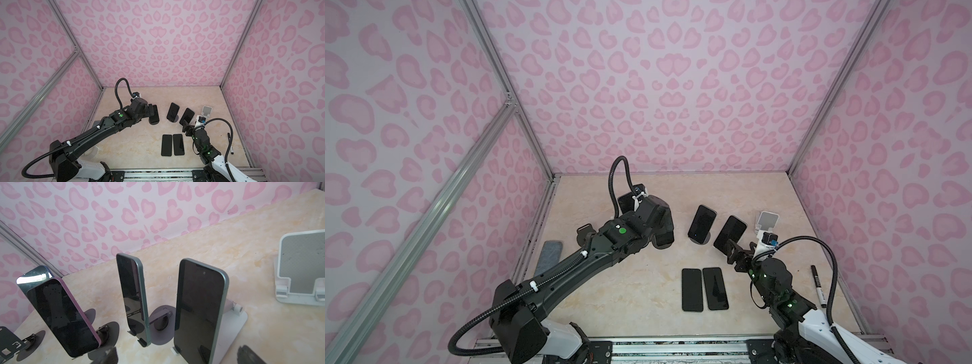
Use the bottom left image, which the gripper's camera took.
Question: Say the depth of the empty white stand near (309, 266). (Unit: m) Leave out the unit.
Answer: 0.20

Question: Before grasping the empty white stand near (309, 266), what lateral and vertical alignment move is needed? (Unit: m) Leave out the unit. Use signs: + is right and up.
Answer: +0.20, +0.01

